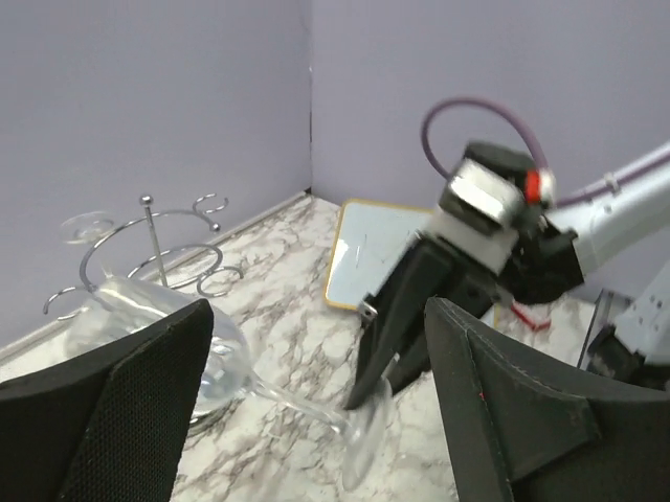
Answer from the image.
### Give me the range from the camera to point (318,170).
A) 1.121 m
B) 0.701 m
A

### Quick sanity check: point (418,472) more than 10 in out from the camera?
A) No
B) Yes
B

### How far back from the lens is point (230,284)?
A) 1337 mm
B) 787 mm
B

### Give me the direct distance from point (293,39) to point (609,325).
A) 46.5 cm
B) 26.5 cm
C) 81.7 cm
C

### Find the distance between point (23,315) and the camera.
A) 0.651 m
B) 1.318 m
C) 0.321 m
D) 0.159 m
A

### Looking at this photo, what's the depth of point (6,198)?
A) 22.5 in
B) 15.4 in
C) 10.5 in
A

